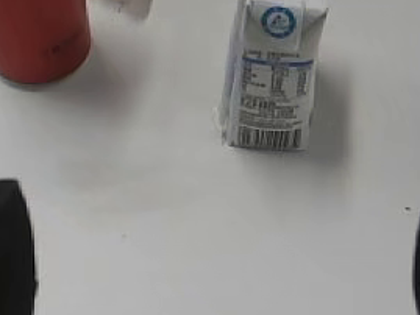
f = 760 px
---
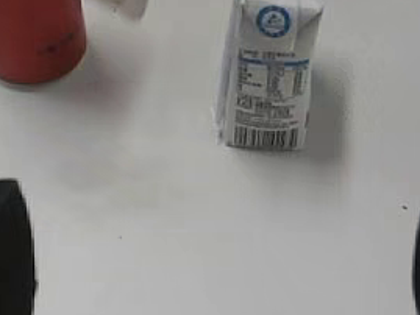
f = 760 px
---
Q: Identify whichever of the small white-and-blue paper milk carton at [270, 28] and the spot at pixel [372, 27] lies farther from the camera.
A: The spot at pixel [372, 27]
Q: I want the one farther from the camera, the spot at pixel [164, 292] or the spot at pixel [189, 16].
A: The spot at pixel [189, 16]
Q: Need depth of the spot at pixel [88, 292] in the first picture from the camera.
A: 33.9 centimetres
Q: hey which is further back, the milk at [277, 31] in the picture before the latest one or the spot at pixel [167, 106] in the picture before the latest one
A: The spot at pixel [167, 106] in the picture before the latest one
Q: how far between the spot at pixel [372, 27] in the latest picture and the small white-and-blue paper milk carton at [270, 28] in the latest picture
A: 13.9 centimetres
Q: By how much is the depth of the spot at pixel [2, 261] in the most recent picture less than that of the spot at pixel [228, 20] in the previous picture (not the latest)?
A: 31.7 centimetres
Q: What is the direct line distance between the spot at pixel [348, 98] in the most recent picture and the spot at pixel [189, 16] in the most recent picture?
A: 10.1 centimetres
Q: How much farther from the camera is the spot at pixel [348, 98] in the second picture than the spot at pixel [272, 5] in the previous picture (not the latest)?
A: 10.0 centimetres
